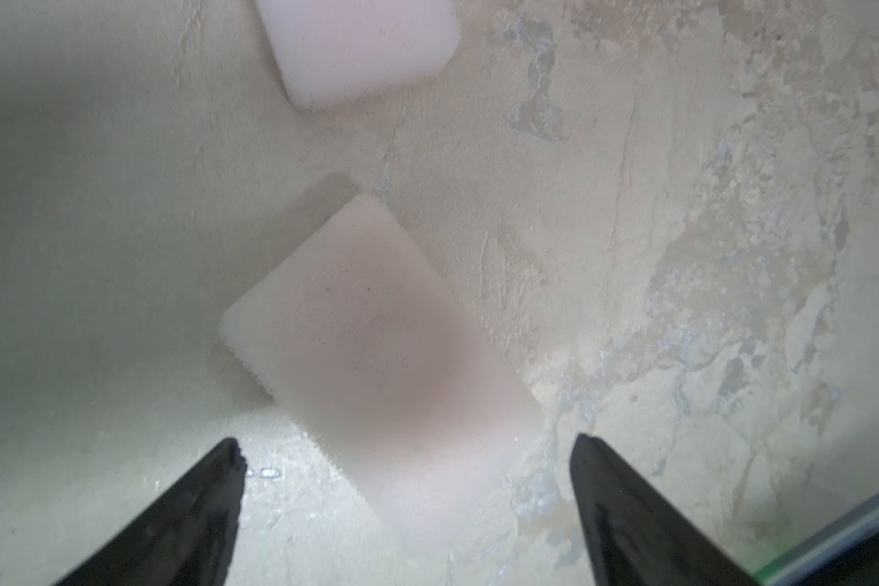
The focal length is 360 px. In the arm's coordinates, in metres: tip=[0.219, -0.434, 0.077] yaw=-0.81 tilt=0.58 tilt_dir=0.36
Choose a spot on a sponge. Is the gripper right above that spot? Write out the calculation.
Sponge: at (356, 12)
Going straight down, the gripper lands at: (380, 389)
Gap right in the picture ≈ -0.012 m
Gap up in the picture ≈ 0.129 m
Picture right, in the arm's axes = (cos(yaw), sin(yaw)) = (cos(-0.81), sin(-0.81)) = (0.689, -0.724)
Picture up, in the arm's axes = (-sin(yaw), cos(yaw)) = (0.724, 0.689)
Move = gap right × picture right + gap up × picture up = -0.012 × (0.689, -0.724) + 0.129 × (0.724, 0.689) = (0.085, 0.098) m
Goal = tip + move = (0.219, -0.434) + (0.085, 0.098) = (0.304, -0.336) m
Length of the move = √(0.085² + 0.098²) = 0.130 m
Lined up (within 0.02 m)? 0.130 ≥ 0.02, so no
